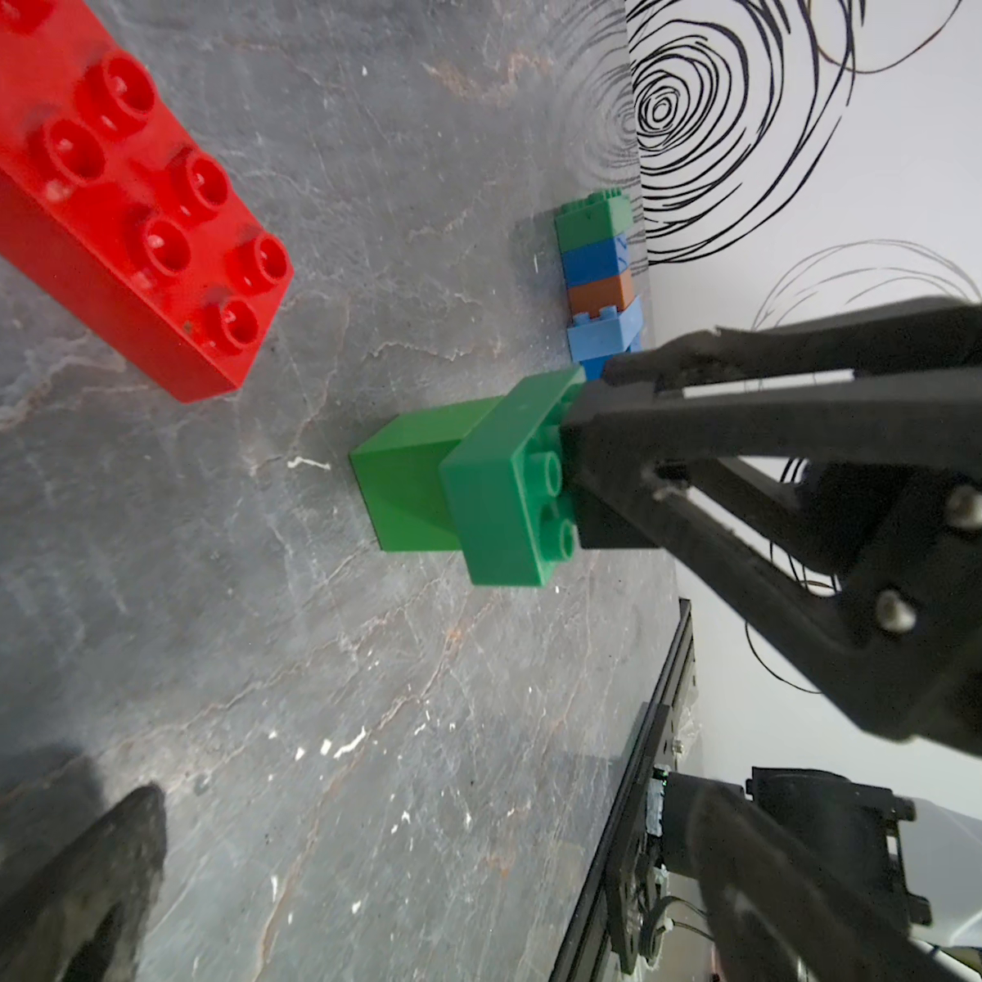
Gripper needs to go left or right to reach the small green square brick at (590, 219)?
The small green square brick at (590, 219)? right.

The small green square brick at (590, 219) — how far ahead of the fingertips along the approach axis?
28.8 centimeters.

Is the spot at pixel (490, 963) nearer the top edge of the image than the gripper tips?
No.

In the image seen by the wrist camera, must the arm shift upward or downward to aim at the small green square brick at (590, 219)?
Should be up.

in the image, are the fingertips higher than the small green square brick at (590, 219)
No.

